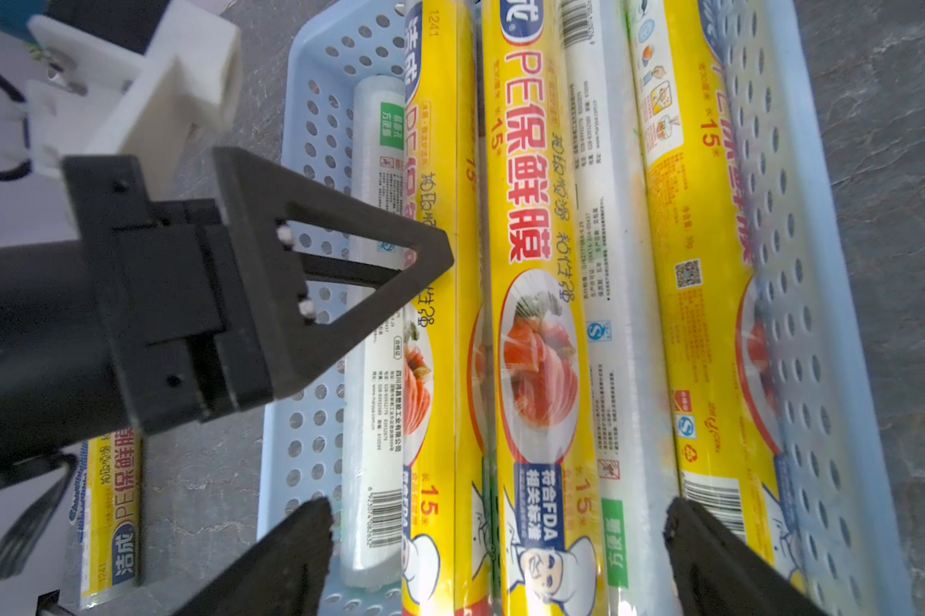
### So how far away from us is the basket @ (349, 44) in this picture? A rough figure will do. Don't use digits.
twenty-four centimetres

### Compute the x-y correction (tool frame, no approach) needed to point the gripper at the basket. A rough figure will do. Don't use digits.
left by ten centimetres, up by thirteen centimetres

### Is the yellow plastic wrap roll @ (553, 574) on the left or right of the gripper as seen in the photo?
right

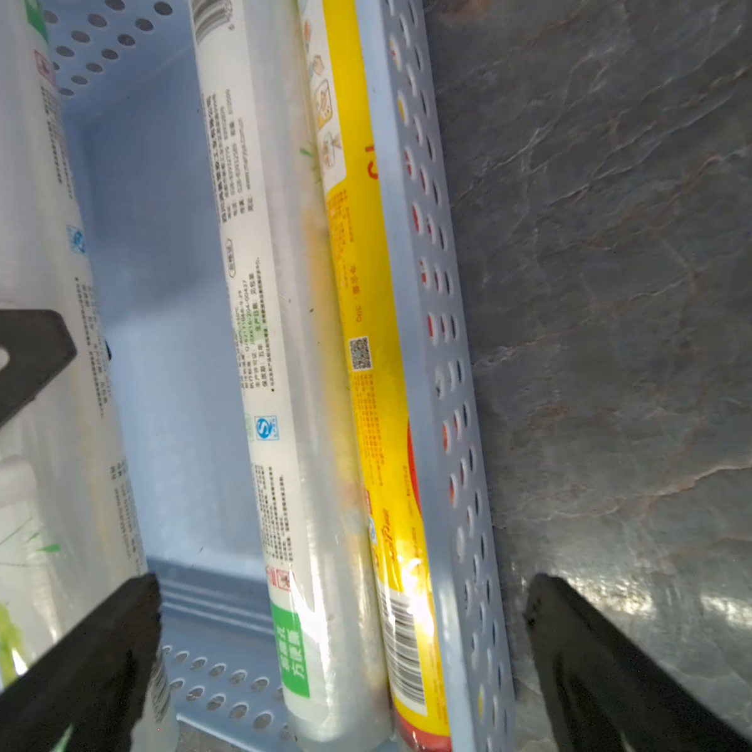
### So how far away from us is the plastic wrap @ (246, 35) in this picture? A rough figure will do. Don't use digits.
fifteen centimetres

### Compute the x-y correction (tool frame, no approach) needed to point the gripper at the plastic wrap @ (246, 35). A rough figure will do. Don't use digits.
left by three centimetres, up by twelve centimetres

